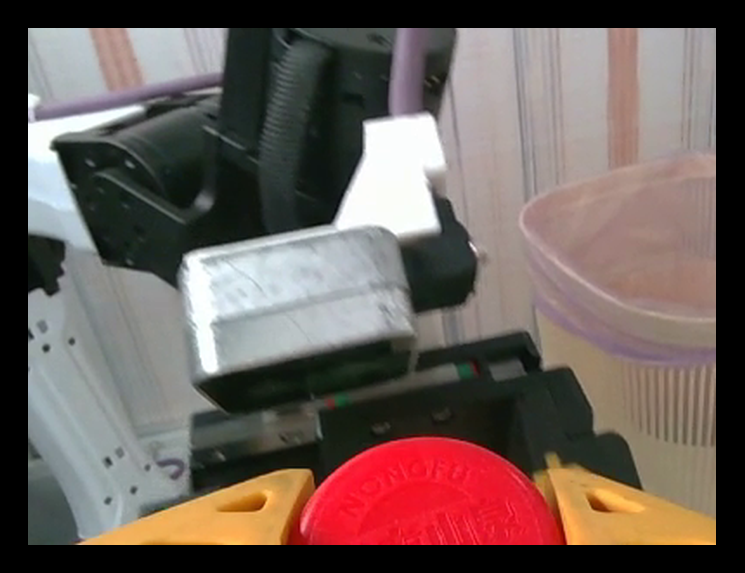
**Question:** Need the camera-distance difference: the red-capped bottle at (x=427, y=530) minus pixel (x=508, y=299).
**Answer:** About -77.6 centimeters.

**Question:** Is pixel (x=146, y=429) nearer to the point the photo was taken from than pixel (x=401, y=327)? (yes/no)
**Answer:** No.

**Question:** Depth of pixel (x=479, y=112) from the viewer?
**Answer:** About 73.8 centimeters.

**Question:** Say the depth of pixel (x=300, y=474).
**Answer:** About 9.1 centimeters.

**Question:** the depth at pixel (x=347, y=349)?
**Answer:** About 12.9 centimeters.

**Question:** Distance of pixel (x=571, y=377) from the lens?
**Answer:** About 18.0 centimeters.

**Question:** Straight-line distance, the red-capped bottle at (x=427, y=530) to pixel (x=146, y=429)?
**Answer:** About 87.8 centimeters.

